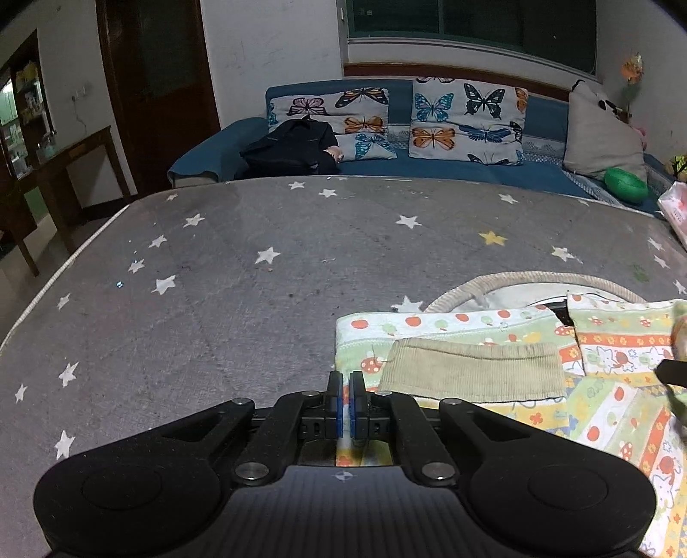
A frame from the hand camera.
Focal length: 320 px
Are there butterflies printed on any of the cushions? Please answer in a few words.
Yes, there are.

how far away is pixel (433, 82) from pixel (536, 297)
In inches, please. A rough figure will do.
roughly 60 inches

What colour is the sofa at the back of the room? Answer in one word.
Blue

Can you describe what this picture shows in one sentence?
A black gripper reaches toward colourful patterned fabric on a grey surface printed with stars, with a sofa and cushions in the background.

Can you tell how far the beige cuff @ (472, 369) is from the camera? In inches, please. A rough figure will do.
That's 7 inches.

How far is the star-print table cover @ (258, 266) from the beige cuff @ (472, 369)? In inches, please. A rough figure will do.
It comes to 7 inches.

